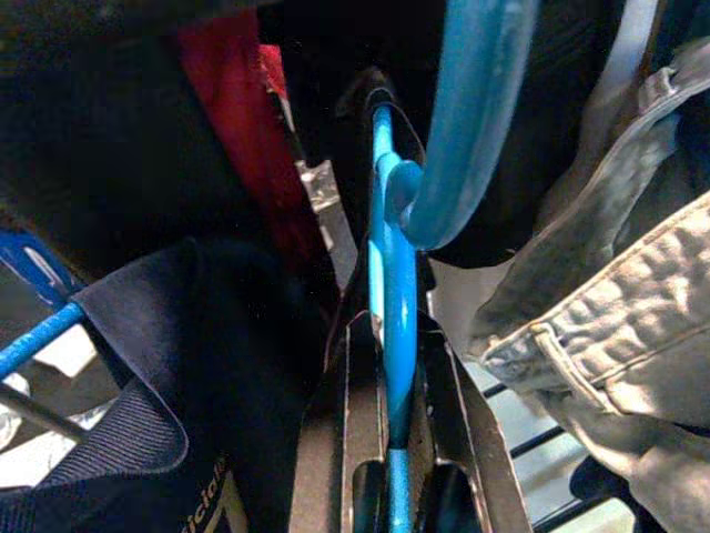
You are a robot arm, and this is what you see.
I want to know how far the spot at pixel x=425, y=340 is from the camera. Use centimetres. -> I'd estimate 8.2 cm.
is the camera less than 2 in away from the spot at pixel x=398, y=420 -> no
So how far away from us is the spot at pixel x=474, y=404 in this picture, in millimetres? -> 71 mm or so.
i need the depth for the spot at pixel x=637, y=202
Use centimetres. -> The depth is 26.0 cm.
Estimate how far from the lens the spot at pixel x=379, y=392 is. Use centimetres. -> Somewhere near 7.3 cm.
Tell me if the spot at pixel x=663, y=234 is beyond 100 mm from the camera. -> yes
